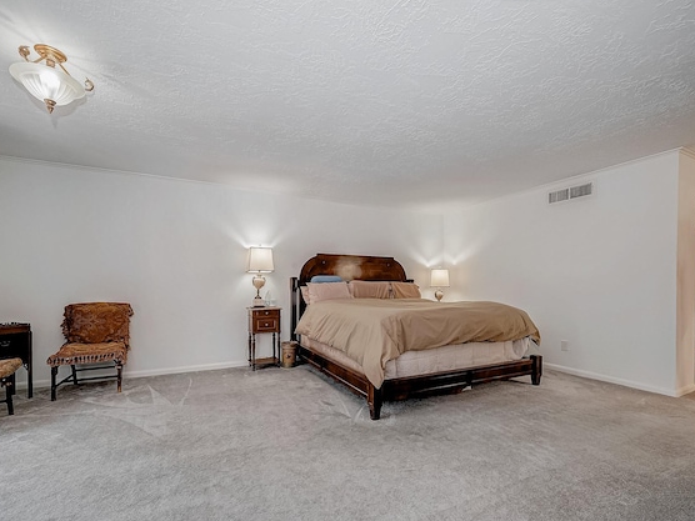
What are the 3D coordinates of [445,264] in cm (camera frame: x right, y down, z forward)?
(185, 7, 661)

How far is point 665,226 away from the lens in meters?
3.67

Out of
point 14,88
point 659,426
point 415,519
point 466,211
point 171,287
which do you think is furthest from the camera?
point 466,211

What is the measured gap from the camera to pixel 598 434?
269 centimetres

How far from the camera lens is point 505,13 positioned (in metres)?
1.69

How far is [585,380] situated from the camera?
13.6 ft

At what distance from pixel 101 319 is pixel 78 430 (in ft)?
4.92

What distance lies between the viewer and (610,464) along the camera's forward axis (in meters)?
2.26

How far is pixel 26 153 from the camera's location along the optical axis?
3589 millimetres

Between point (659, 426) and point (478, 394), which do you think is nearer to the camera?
point (659, 426)

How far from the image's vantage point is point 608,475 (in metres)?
2.13

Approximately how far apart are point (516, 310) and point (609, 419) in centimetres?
128

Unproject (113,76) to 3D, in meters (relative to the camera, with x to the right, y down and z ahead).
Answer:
(-1.50, -1.17, 2.19)

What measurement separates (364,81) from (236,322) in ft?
12.1

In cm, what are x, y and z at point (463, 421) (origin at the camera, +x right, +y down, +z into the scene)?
(97, 135, 293)

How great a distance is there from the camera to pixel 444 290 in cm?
656

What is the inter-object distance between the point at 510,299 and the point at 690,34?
3.92 metres

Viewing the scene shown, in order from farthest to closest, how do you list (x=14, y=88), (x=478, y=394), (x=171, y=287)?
(x=171, y=287) → (x=478, y=394) → (x=14, y=88)

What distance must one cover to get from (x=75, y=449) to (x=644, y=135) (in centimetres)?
528

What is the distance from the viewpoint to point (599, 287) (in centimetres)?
420

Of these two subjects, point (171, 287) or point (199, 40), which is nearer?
point (199, 40)

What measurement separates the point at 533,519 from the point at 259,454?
5.39 feet

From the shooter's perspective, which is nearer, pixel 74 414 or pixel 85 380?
pixel 74 414
